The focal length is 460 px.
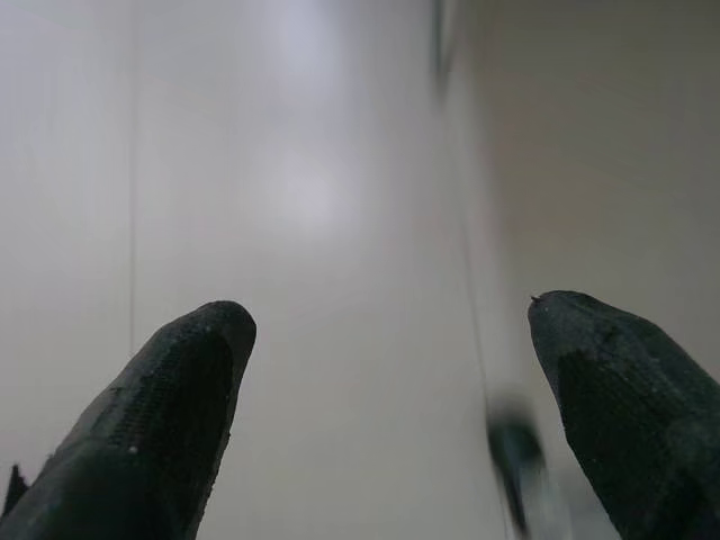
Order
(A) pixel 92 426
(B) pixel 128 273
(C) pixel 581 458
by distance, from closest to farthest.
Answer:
(A) pixel 92 426 → (C) pixel 581 458 → (B) pixel 128 273

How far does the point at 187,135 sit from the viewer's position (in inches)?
34.28

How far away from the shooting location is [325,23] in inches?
37.58

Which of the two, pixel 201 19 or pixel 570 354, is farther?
pixel 201 19

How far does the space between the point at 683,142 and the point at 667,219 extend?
0.526 feet

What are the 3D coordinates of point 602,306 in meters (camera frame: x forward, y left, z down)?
(0.083, -0.043, 0.007)

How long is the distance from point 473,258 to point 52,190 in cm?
79.3

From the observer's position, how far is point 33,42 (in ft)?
2.770

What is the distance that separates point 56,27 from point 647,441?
1.106 m

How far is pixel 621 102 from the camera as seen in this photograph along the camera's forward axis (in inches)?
36.43

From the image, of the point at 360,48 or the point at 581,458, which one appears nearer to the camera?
the point at 581,458

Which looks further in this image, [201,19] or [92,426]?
[201,19]

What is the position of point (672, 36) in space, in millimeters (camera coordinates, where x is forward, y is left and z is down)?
(925, -627, -476)

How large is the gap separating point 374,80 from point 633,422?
3.225ft

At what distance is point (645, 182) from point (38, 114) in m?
1.164

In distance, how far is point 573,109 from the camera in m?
0.939

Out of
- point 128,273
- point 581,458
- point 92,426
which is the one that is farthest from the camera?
point 128,273

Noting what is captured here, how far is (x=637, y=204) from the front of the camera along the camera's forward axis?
2.930ft

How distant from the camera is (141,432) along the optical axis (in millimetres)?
61

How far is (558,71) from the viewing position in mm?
956

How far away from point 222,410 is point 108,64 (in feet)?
3.276

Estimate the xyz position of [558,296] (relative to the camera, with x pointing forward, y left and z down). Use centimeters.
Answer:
(9.1, -3.9, 0.5)

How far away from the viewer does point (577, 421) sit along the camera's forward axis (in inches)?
3.18
